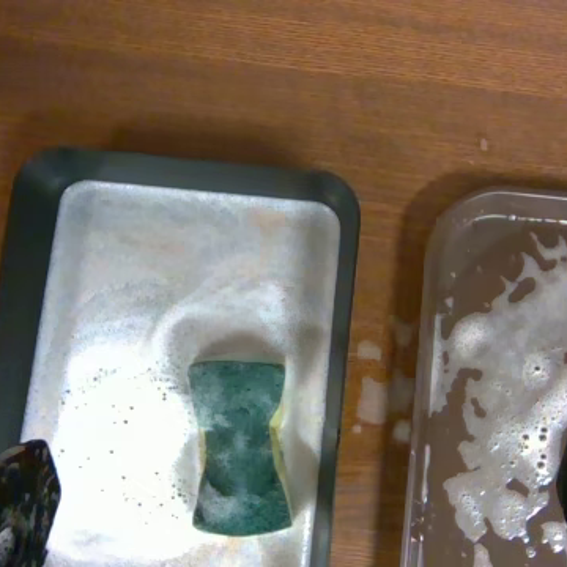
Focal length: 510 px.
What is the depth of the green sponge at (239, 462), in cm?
25.8
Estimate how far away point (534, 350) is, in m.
0.30
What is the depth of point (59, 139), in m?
0.32
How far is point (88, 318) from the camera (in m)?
0.30
